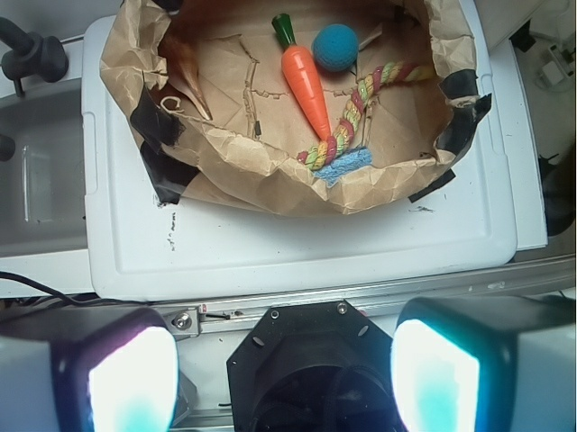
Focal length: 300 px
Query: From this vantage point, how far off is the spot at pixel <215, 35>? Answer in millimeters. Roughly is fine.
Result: 287
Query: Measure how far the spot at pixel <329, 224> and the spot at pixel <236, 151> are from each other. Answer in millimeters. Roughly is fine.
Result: 141
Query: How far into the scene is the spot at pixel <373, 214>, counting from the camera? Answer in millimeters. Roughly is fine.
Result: 288
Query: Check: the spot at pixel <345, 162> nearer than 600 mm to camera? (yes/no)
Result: Yes
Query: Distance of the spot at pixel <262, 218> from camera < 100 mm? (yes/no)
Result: No
